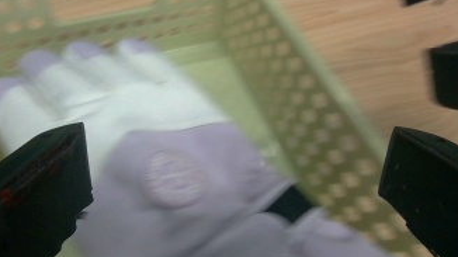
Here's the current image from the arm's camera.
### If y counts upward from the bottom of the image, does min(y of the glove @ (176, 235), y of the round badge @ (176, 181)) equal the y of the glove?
yes

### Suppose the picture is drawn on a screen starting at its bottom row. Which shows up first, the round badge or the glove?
the glove

